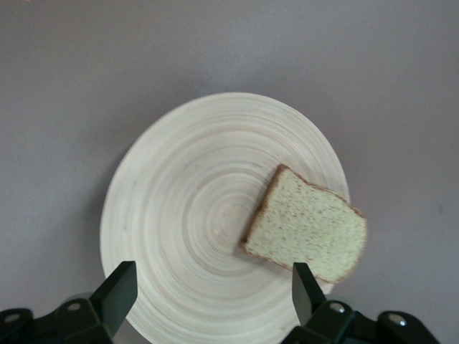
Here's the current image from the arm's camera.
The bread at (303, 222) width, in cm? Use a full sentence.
Measured across, the bread at (303, 222) comes to 14.2 centimeters.
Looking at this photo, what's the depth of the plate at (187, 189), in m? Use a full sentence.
The distance between the lens and the plate at (187, 189) is 0.312 meters.
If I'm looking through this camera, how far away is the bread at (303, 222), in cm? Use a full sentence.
The bread at (303, 222) appears at a camera distance of 33.9 centimeters.
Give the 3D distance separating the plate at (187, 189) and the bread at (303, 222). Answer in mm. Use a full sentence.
The 3D distance between the plate at (187, 189) and the bread at (303, 222) comes to 146 millimeters.
